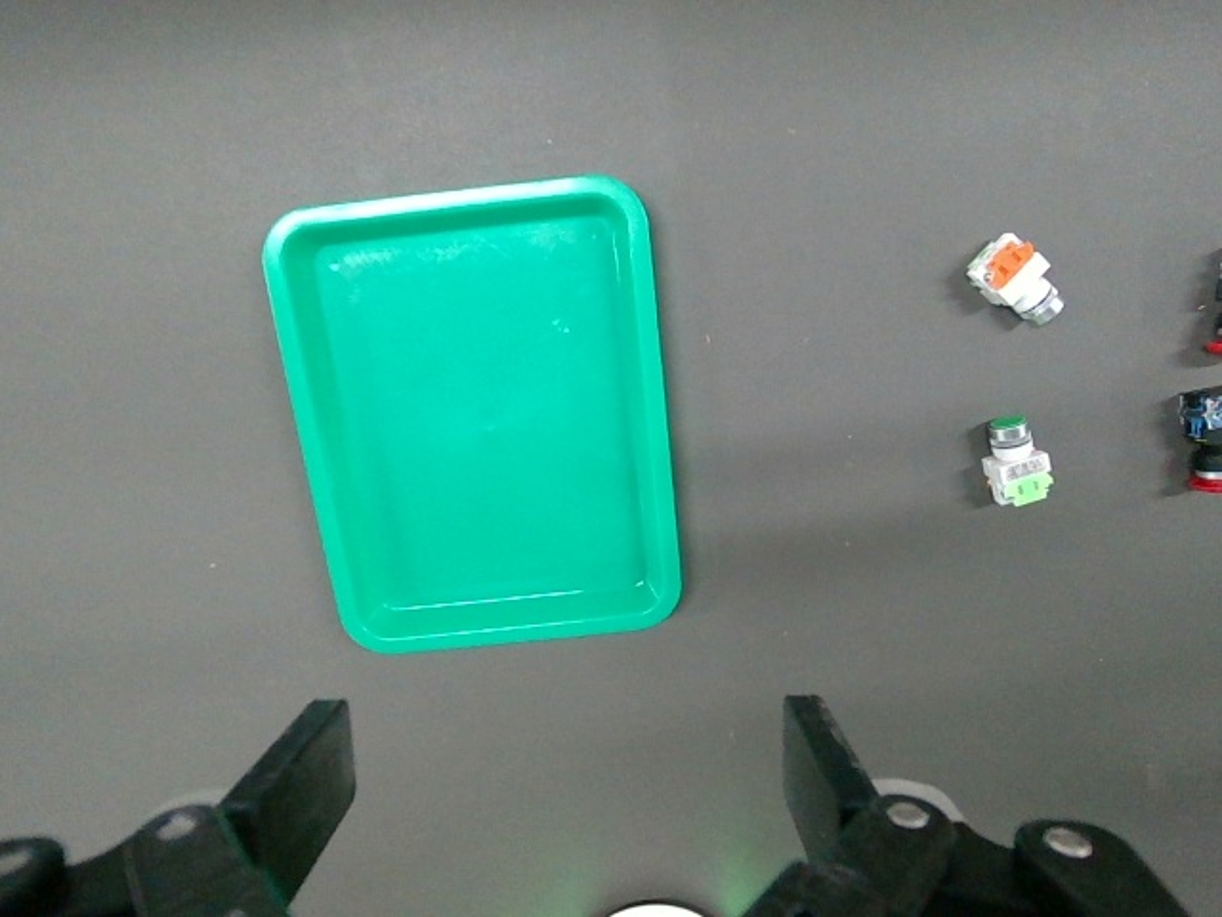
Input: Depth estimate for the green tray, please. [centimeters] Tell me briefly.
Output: The camera sees the green tray at a depth of 53.9 cm.
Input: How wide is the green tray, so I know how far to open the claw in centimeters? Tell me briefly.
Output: Width-wise, the green tray comes in at 26.1 cm.
